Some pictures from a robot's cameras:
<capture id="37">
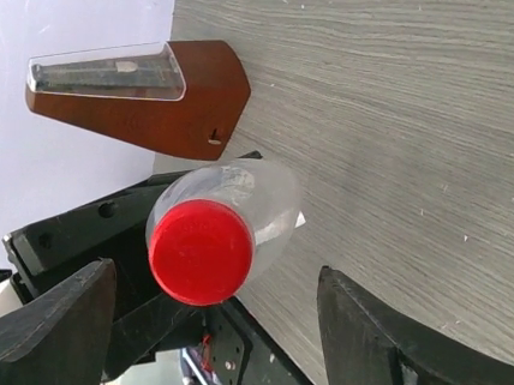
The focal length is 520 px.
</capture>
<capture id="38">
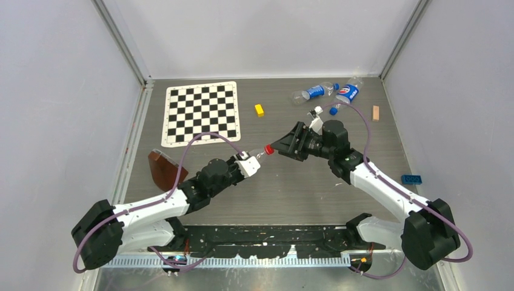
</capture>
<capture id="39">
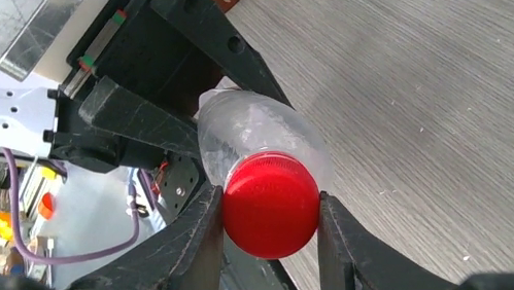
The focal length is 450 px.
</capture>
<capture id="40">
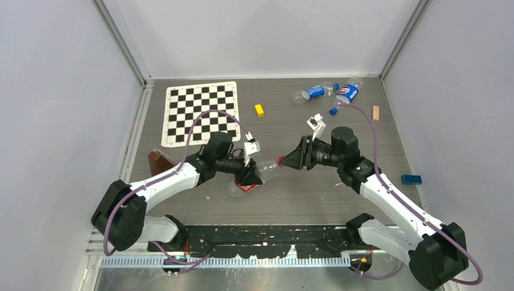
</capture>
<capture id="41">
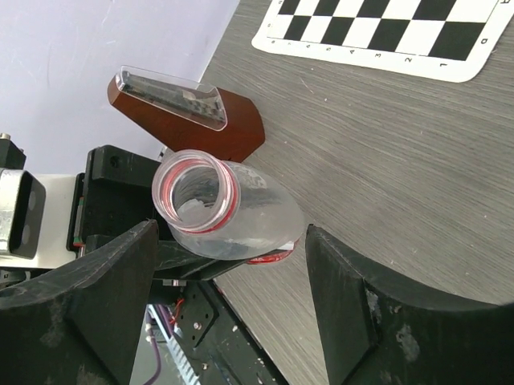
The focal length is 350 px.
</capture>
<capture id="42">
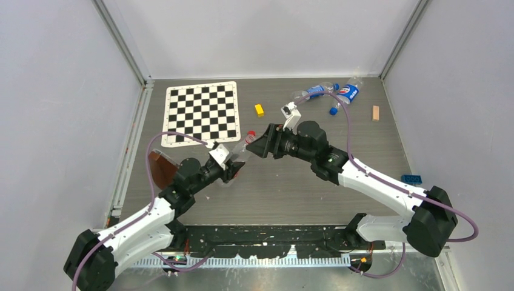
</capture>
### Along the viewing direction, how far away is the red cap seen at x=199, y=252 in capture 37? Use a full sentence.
The camera is 151 mm from the red cap seen at x=199, y=252 in capture 37.

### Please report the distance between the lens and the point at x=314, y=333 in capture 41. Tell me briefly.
Close to 370 mm.

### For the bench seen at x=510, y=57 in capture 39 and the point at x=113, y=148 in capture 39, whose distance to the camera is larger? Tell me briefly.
The point at x=113, y=148 in capture 39 is deeper.

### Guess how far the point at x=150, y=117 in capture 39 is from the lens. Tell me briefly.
Approximately 213 mm.

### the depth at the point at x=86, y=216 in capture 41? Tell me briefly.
Its depth is about 197 mm.

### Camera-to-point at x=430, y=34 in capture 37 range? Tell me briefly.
Approximately 328 mm.

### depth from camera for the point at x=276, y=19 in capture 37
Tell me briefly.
The depth is 473 mm.

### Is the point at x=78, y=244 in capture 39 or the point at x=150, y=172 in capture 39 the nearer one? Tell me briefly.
The point at x=150, y=172 in capture 39 is in front.

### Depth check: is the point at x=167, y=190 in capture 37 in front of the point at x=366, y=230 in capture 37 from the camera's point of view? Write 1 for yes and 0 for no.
1

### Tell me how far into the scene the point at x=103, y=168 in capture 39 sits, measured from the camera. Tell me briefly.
About 518 mm.

